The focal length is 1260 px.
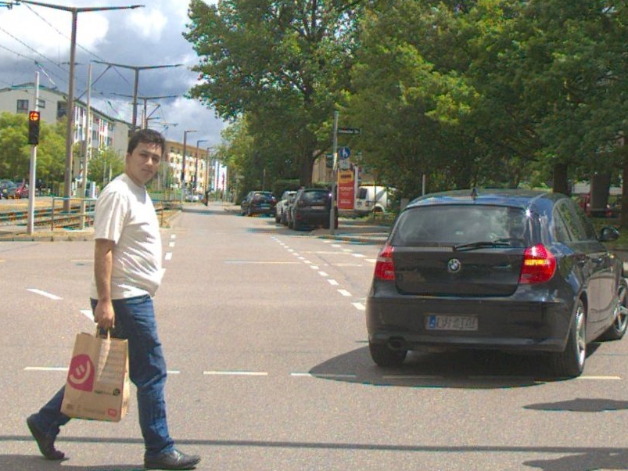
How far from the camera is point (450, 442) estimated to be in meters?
7.55

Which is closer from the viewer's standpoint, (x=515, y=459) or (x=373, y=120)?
(x=515, y=459)

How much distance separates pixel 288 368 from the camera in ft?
33.3

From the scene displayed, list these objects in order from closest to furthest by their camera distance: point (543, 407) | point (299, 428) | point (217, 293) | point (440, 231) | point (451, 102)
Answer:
point (299, 428) → point (543, 407) → point (440, 231) → point (217, 293) → point (451, 102)

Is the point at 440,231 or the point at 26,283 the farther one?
the point at 26,283

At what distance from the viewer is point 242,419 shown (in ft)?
26.1

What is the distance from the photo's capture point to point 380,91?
49664 millimetres

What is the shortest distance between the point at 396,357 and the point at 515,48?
34.9 metres

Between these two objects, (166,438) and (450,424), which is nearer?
(166,438)

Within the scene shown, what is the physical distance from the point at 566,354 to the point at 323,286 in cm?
932

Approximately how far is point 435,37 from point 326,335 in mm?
35020

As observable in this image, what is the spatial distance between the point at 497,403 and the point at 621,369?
205 centimetres

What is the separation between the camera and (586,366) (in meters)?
9.78

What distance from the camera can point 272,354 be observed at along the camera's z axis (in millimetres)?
11006

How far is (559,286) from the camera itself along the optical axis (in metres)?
9.36

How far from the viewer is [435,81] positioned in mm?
43224

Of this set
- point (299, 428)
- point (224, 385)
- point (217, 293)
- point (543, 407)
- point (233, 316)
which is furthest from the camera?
point (217, 293)

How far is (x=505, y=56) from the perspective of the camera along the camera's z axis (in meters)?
42.3

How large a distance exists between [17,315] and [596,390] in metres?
6.71

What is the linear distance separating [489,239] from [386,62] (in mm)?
43386

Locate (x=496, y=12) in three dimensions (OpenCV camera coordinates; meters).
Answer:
(6.50, -7.58, 44.57)

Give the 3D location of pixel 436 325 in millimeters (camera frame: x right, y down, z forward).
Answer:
(926, 644, 9603)

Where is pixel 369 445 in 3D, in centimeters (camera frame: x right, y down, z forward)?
(32, 115, 737)
